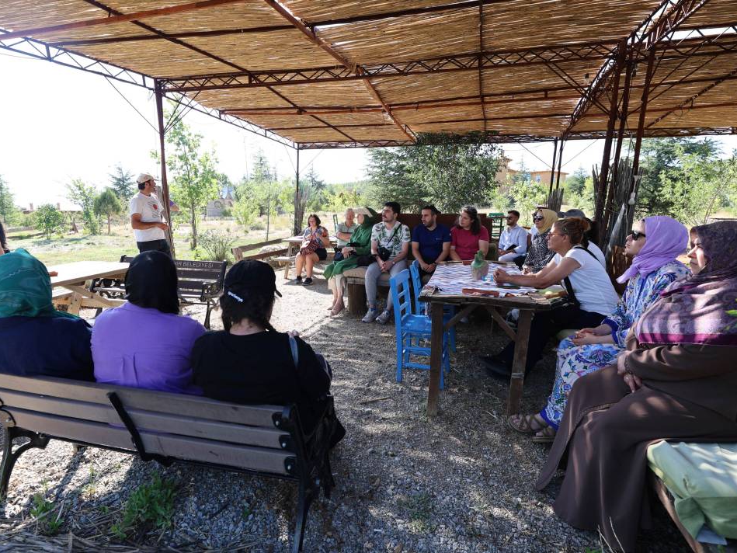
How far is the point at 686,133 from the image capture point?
1193 cm

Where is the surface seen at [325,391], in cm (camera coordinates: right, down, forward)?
(-21, 55, 190)

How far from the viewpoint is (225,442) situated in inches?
66.7

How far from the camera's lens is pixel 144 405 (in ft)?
5.49

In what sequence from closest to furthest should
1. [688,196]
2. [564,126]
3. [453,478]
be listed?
[453,478]
[564,126]
[688,196]

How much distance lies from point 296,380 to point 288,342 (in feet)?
0.55

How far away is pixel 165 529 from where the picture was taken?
1.90 m

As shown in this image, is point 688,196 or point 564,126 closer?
point 564,126

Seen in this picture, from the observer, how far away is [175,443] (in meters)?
1.75

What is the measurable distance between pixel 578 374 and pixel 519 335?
437 millimetres

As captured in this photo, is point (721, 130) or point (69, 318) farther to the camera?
point (721, 130)

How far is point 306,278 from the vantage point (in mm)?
7619

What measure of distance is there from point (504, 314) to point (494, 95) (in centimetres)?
548

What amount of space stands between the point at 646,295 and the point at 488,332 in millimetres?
2553

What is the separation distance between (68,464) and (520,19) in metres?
6.15

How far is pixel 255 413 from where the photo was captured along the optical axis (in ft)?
5.05

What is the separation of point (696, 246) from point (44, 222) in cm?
2637

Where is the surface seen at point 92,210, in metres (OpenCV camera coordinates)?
(-15.95, -3.79, 22.68)

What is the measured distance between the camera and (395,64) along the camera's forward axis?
6451mm

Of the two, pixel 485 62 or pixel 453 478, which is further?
pixel 485 62

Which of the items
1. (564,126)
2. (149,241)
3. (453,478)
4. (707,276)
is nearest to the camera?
(707,276)

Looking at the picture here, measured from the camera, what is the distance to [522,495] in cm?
217

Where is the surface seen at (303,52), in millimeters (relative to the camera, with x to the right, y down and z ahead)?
(-968, -3309, 5858)
